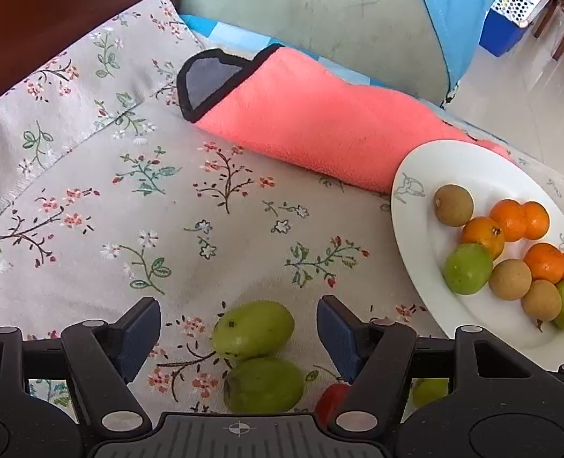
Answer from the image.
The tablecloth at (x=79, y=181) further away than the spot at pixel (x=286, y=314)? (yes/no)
Yes.
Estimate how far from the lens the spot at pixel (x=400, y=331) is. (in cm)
That's 10.2 cm.
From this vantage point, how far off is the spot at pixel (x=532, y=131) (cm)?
Roughly 114.9 cm from the viewpoint.
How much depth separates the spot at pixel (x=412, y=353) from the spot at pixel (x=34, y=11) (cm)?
by 10.8 cm
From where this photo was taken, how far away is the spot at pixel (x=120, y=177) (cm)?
Looks like 23.2 cm.
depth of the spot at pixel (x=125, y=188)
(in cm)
About 22.7 cm from the camera.
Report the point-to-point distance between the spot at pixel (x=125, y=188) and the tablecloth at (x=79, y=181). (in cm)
That's roughly 3.1 cm.
